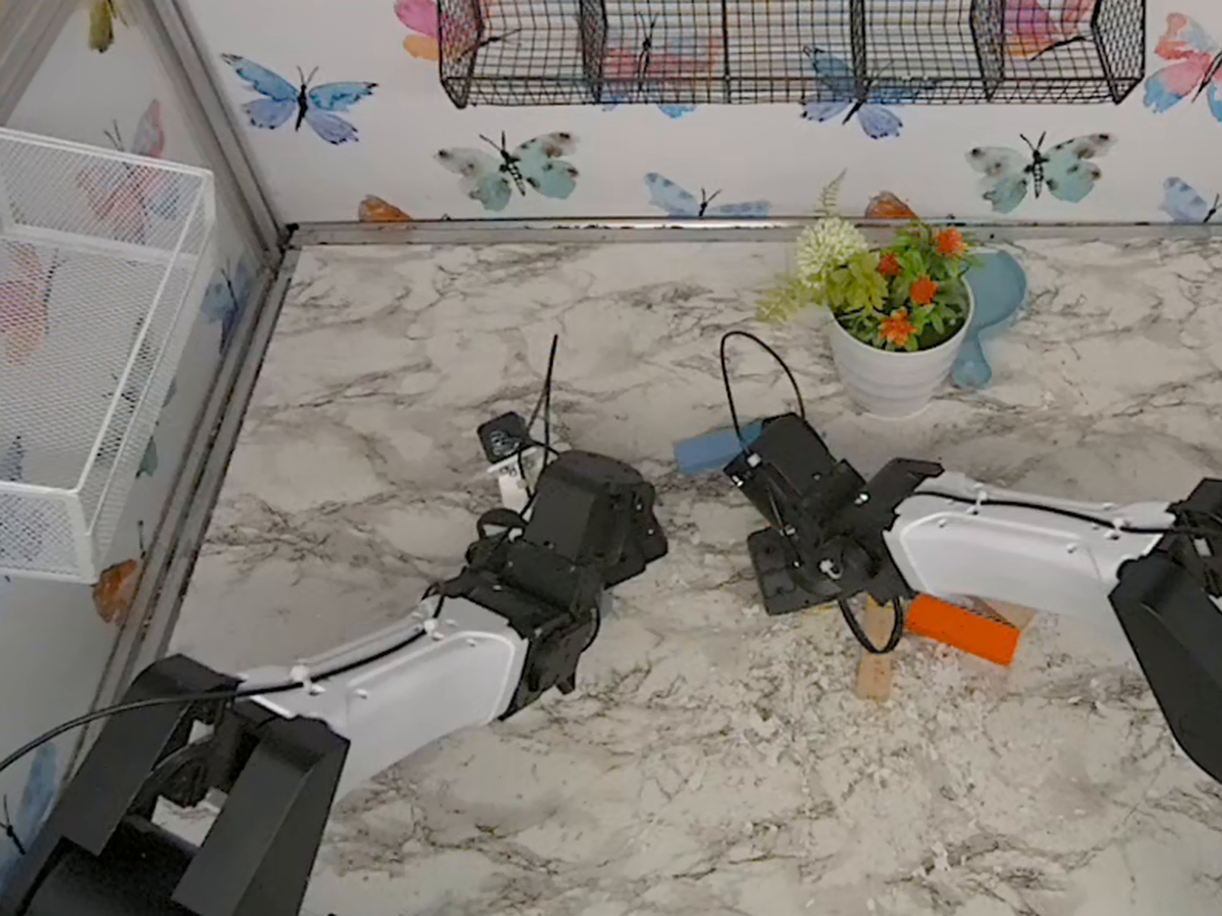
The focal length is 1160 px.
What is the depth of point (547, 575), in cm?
71.6
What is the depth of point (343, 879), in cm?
83.3
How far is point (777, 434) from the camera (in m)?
0.78
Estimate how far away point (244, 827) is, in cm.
44.6
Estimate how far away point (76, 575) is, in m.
0.68
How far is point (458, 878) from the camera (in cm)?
83.3
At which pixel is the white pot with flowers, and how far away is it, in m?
(901, 301), 0.991 m
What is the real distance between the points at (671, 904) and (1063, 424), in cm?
54.1
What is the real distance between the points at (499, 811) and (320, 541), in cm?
29.6
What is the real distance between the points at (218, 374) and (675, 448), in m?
0.49
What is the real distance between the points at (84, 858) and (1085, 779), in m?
0.67
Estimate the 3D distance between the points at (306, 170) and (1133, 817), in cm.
97.7
